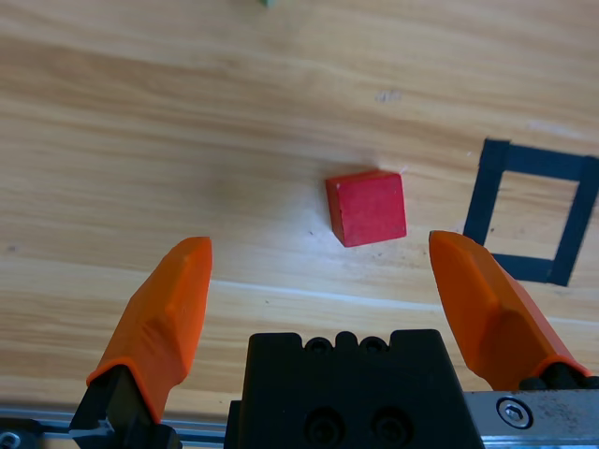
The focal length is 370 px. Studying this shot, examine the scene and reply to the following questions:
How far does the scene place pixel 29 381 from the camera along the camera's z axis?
267 mm

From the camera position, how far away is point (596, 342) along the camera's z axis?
31.0cm

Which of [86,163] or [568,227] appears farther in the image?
[568,227]

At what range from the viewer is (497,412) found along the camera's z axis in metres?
0.068

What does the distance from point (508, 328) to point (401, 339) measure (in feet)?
0.127

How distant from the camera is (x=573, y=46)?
25.2 cm

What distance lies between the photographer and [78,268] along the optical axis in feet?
0.830

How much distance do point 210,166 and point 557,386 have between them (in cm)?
21.7

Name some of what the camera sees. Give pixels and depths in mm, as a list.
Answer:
- tape square (533, 162): 268 mm
- red cube (365, 209): 220 mm

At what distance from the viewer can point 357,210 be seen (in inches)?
8.64

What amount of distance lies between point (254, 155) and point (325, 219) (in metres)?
0.066

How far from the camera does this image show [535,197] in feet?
0.901

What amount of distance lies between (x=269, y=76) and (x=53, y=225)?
175 mm

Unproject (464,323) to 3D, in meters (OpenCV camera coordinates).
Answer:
(0.051, 0.030, 0.113)

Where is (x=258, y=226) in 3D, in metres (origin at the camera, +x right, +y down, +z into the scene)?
(-0.028, 0.000, 0.259)

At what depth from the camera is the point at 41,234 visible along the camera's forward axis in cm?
24.5

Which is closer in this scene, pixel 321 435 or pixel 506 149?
pixel 321 435

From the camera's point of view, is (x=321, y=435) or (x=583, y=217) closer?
(x=321, y=435)
